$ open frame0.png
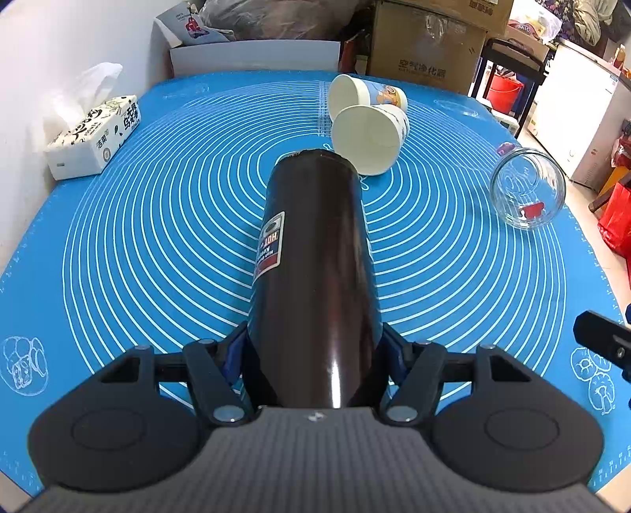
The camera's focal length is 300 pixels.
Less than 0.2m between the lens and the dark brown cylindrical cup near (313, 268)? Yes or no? yes
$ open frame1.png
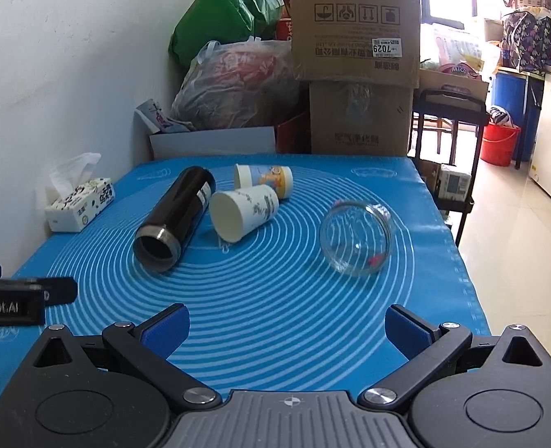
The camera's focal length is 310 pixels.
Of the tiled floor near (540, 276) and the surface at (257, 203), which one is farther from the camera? tiled floor near (540, 276)
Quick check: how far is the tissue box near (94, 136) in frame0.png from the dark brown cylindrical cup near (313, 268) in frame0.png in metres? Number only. 0.314
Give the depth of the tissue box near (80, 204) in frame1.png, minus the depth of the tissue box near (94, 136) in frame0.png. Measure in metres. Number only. 0.238
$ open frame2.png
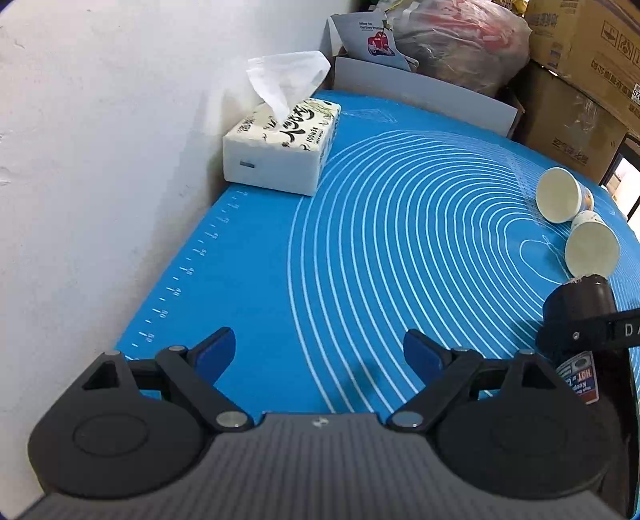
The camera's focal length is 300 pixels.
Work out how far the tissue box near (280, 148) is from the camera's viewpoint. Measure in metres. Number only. 0.240
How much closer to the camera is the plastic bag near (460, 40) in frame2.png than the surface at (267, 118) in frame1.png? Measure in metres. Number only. 0.325
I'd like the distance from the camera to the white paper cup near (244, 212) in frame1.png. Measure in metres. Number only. 0.384
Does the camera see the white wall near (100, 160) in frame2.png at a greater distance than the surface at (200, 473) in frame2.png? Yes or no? yes
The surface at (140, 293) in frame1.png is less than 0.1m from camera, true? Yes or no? no
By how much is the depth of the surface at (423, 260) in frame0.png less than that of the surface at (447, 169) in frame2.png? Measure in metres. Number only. 0.122
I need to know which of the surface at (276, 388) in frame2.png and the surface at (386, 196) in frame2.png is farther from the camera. surface at (386, 196) in frame2.png
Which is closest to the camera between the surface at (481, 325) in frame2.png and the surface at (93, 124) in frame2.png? surface at (93, 124) in frame2.png
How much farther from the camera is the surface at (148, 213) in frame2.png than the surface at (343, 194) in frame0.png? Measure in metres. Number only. 0.036
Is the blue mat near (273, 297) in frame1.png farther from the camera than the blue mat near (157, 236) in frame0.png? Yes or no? yes
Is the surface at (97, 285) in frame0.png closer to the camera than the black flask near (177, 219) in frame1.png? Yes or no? yes
